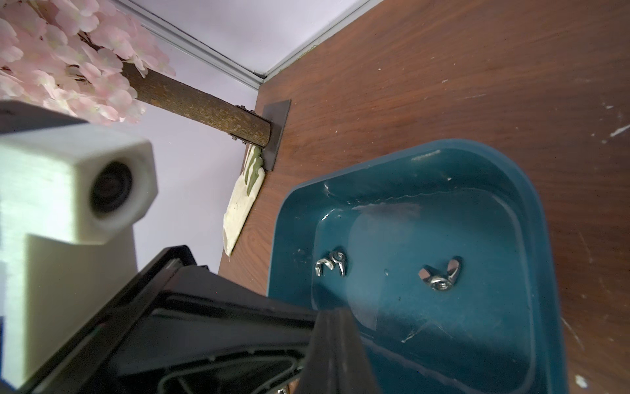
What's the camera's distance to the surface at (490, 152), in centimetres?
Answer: 11.3 cm
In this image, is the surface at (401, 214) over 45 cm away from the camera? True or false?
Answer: False
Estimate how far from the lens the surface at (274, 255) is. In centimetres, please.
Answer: 25.9 cm
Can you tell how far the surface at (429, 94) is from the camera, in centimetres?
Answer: 22.3 cm
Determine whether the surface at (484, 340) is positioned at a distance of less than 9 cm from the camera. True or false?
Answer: False
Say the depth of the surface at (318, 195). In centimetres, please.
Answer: 25.9 cm
